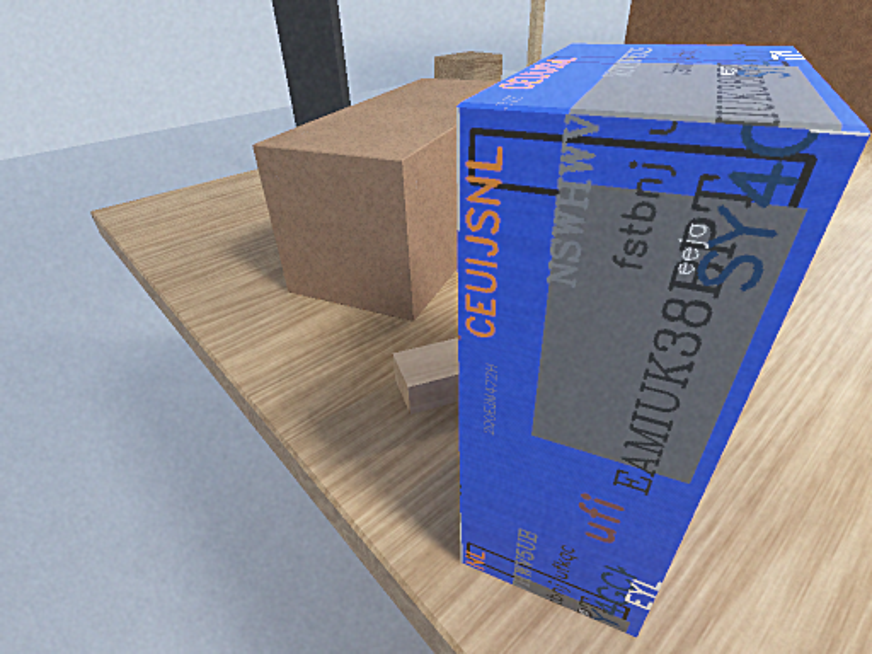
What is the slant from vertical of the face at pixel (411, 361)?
90°

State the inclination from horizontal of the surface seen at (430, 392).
90°

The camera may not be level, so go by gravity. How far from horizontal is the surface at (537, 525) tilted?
90°

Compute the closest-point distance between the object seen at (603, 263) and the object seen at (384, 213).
10.4 centimeters

